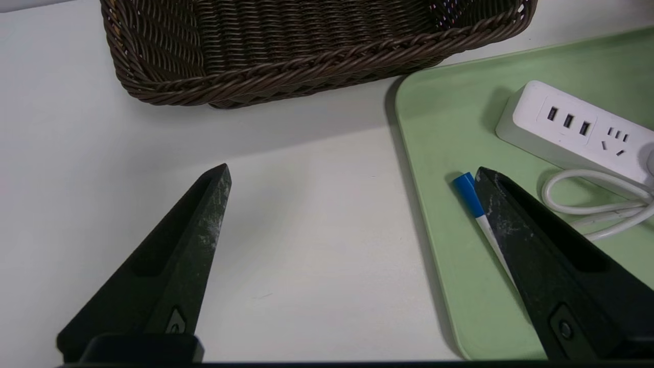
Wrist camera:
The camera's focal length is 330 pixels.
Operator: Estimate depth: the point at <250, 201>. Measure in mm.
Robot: The point at <250, 201> sits about 303 millimetres away.
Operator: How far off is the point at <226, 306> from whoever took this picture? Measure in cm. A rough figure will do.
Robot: 28 centimetres.
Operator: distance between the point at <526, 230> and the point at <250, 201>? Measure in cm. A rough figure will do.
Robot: Approximately 25 centimetres.
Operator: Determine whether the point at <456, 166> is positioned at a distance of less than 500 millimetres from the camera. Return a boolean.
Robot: True
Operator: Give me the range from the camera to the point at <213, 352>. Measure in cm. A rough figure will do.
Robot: About 28 centimetres from the camera.
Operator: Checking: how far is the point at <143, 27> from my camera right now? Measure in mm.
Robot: About 248 millimetres from the camera.
